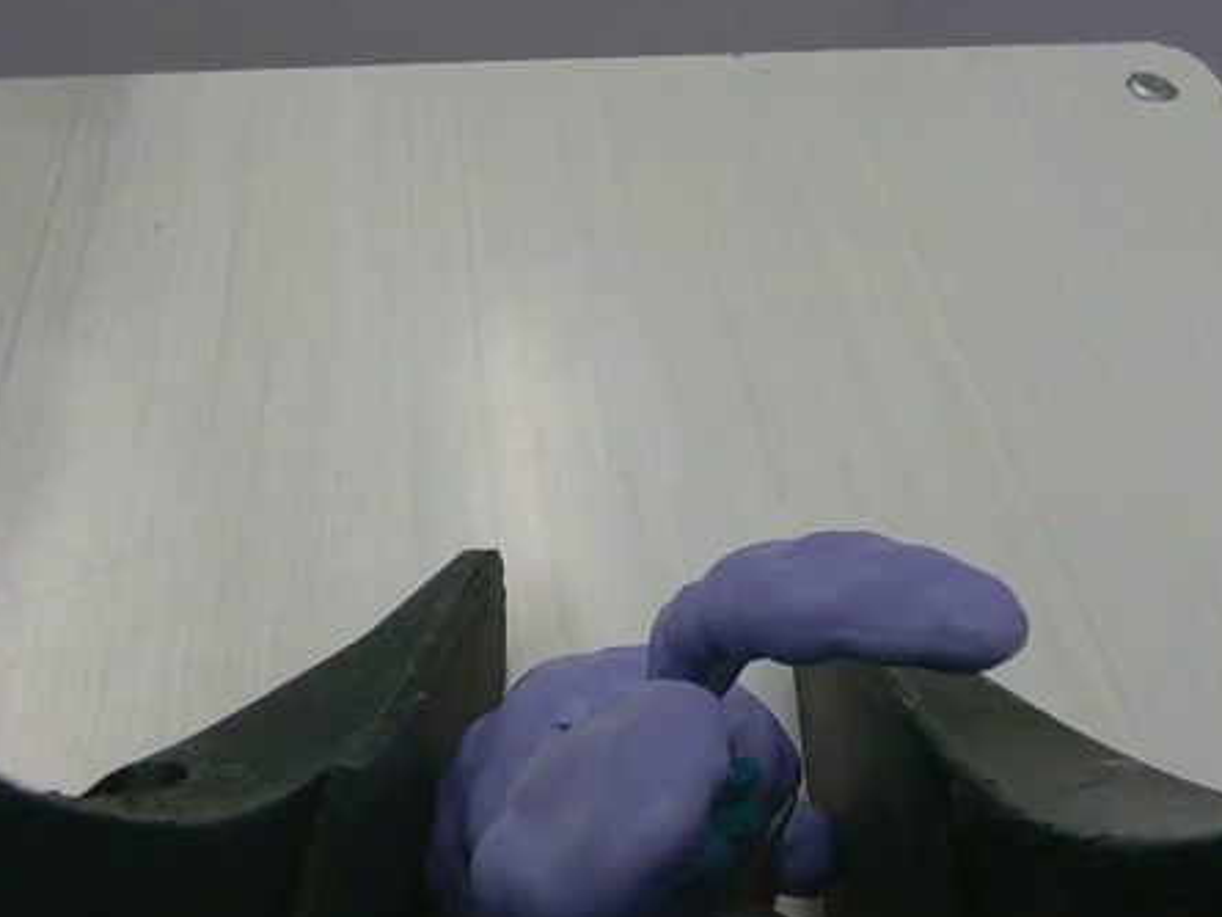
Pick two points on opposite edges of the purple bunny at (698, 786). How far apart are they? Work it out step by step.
Actual size ≈ 3.2 cm
Edges: (593, 653), (781, 890)
Size in the image = √((781 - 593)² + (890 - 653)²) = 303 px
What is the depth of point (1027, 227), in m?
0.223
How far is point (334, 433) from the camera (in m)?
0.178
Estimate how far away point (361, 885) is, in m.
0.077
